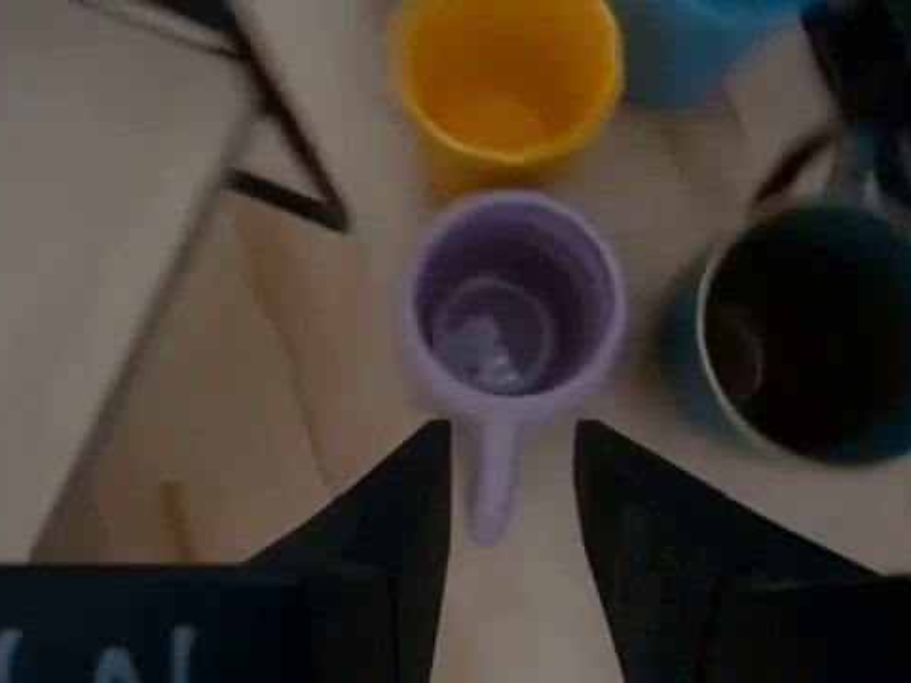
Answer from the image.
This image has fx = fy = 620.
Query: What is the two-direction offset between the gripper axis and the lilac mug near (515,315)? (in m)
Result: 0.01 to the right / 0.03 down
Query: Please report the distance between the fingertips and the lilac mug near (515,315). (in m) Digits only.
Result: 0.19
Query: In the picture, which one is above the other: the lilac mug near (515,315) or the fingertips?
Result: the lilac mug near (515,315)
